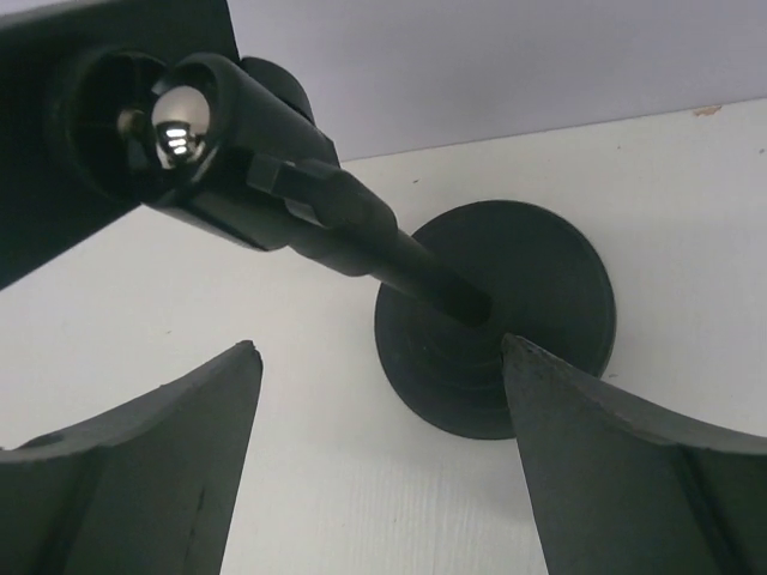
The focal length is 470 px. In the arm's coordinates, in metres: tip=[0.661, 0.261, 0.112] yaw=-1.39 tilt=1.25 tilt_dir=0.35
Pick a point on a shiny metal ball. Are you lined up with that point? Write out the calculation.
Shiny metal ball: at (175, 123)
Where the gripper would land if lowered vertically: (457, 379)
Offset right in the image ≈ 0.009 m (measured parallel to the ground, though from here the point appears left of the landing spot)
Offset up in the image ≈ 0.020 m
Image right, in the arm's axes = (cos(yaw), sin(yaw)) = (cos(-1.39), sin(-1.39)) = (0.180, -0.984)
Image up, in the arm's axes = (-sin(yaw), cos(yaw)) = (0.984, 0.180)
Move = offset right * image right + offset up * image up = 0.009 * (0.180, -0.984) + 0.020 * (0.984, 0.180) = (0.021, -0.005) m
Target = tip + move = (0.661, 0.261) + (0.021, -0.005) = (0.682, 0.256) m
Length of the move = sqrt(0.021^2 + (-0.005)^2) = 0.022 m
Lined up (within 0.02 m)? 0.022 >= 0.02, so no
